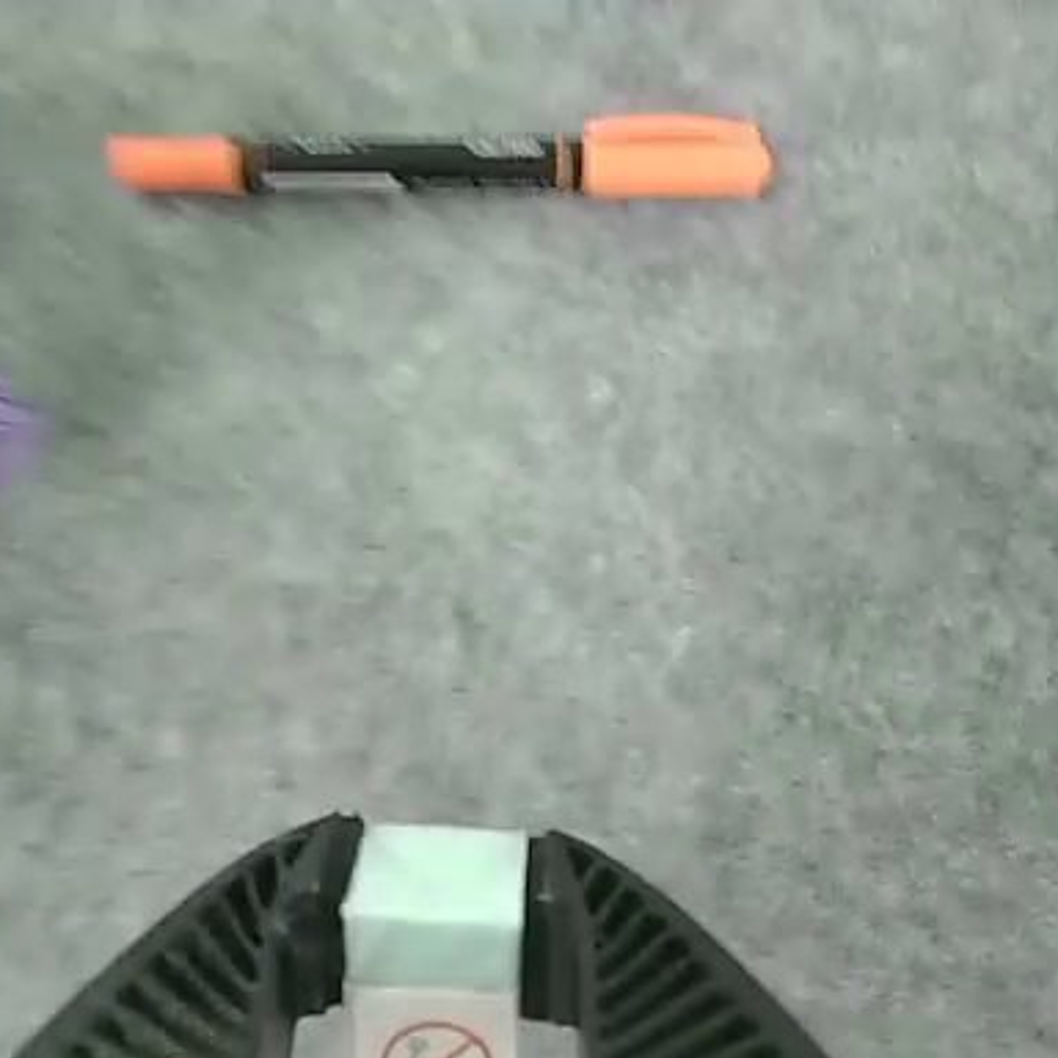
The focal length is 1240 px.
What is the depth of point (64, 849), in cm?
27.1
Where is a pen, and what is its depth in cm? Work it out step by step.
Pixel: (626, 152)
Opposite edges: (108, 157), (770, 157)
Apparent size = 770 - 108 = 662 px
Real size ≈ 14.1 cm
Depth = focal length * real size / apparent size = 1240 * 14.1 / 662 = 26.4 cm
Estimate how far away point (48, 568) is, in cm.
27.0
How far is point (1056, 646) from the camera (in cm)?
28.9
